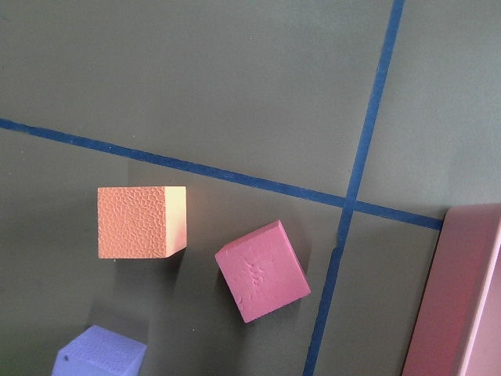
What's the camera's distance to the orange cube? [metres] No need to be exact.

0.30

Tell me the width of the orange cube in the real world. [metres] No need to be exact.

0.08

